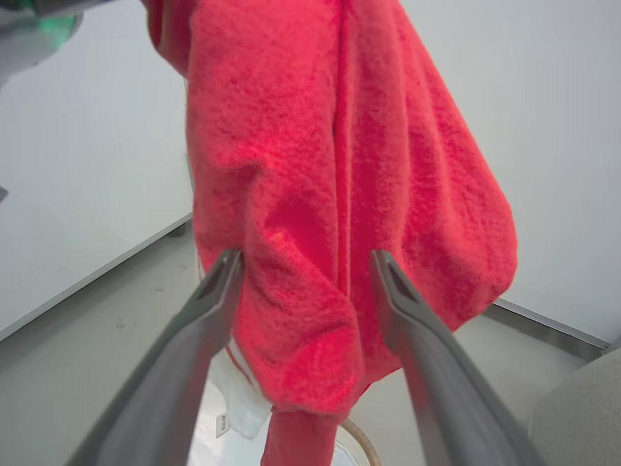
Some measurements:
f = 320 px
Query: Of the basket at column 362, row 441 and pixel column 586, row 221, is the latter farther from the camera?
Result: yes
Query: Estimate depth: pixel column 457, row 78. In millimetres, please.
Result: It's roughly 497 millimetres from the lens.
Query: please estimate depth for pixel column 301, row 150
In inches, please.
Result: About 4.0 inches from the camera.
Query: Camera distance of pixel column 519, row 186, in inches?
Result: The camera is 21.0 inches from pixel column 519, row 186.
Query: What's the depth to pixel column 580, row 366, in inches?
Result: 25.1 inches.
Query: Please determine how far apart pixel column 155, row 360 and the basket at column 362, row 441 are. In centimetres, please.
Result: Roughly 37.3 centimetres.
